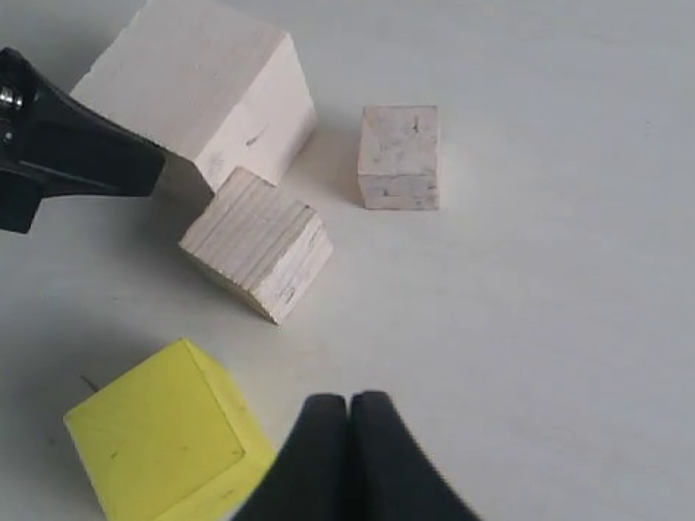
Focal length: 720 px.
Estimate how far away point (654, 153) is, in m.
0.37
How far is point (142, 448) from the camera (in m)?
0.30
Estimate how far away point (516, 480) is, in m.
0.32
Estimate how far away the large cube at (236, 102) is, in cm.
36.7
